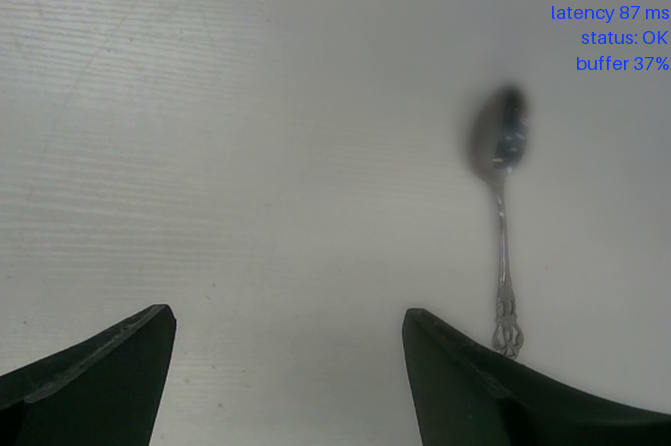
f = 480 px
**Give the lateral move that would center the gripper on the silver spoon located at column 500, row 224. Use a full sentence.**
Laterally, the silver spoon located at column 500, row 224 lies away from the gripper tips by 12.0 centimetres right.

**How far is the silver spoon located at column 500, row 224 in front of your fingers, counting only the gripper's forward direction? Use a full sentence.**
Ignoring sideways offset, the silver spoon located at column 500, row 224 is ahead of the fingertips along the gripper's axis by 11.5 centimetres.

